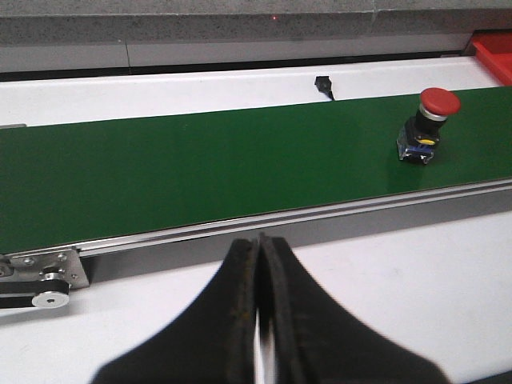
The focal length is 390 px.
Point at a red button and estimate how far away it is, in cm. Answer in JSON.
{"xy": [442, 102], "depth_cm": 37.2}
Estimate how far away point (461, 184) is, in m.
0.402
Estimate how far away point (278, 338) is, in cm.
7.4
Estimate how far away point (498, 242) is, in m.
0.445
